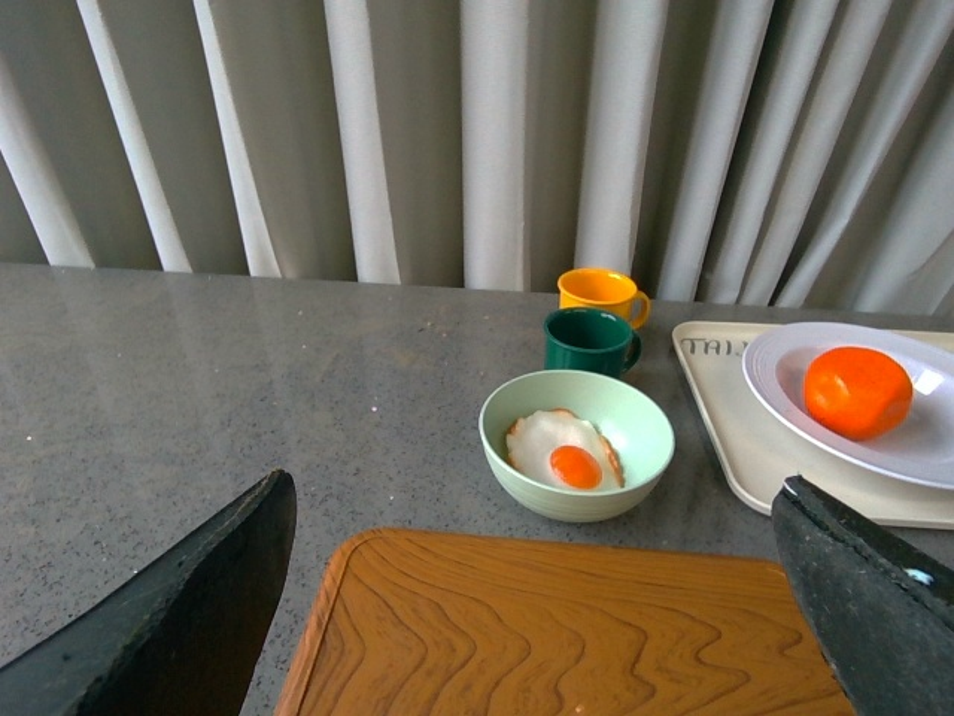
How far off is the orange at (859, 394) from the hand's fingertips?
(A) 0.44 m
(B) 0.74 m

A

